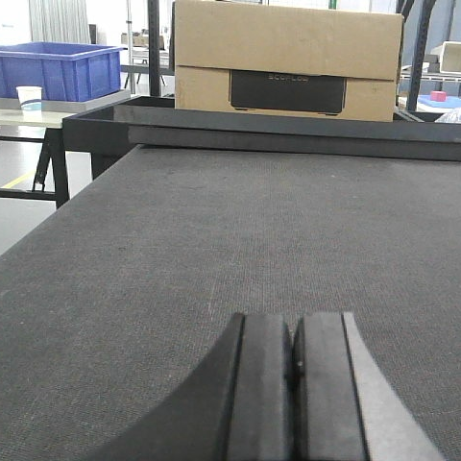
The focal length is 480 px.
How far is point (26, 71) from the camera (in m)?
1.43
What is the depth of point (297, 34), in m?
0.93
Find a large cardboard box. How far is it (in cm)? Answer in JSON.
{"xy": [287, 62], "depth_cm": 94.5}
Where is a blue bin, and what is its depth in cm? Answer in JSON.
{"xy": [55, 70], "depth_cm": 143.2}
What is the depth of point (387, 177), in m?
0.85
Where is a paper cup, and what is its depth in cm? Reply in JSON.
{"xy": [29, 96], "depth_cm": 136.6}
